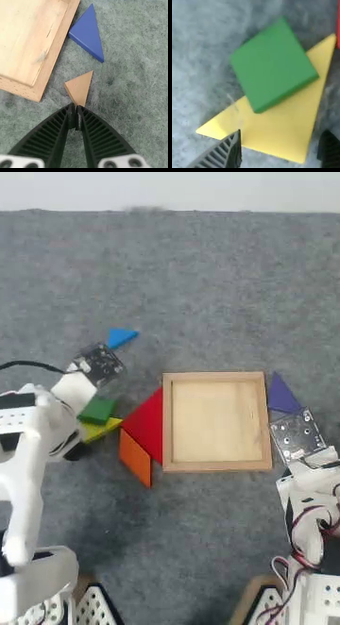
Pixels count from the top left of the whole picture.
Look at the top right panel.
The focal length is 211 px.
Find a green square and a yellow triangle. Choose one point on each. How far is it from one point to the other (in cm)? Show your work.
Green square: at (272, 64), depth: about 11.1 cm
Yellow triangle: at (278, 129), depth: about 12.4 cm
Difference in the image plane: about 3.6 cm
Depth difference = 12.4 - 11.1 = 1.3 cm
Total distance = sqrt(difference in the image plane^2 + depth difference^2) = sqrt(3.6^2 + 1.3^2) = 3.8 cm
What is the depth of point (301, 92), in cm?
11.7
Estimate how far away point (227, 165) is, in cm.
9.8
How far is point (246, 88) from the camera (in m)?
0.116
